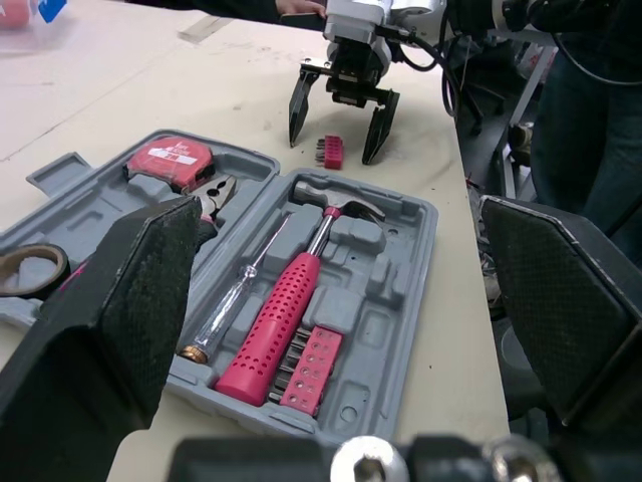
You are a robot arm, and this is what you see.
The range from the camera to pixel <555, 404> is 71mm.
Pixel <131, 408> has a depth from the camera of 66mm.
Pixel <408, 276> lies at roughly 250mm from the camera.
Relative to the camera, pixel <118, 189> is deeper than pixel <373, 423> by 126mm.
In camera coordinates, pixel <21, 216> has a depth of 290mm.
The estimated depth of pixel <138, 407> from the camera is 67mm.
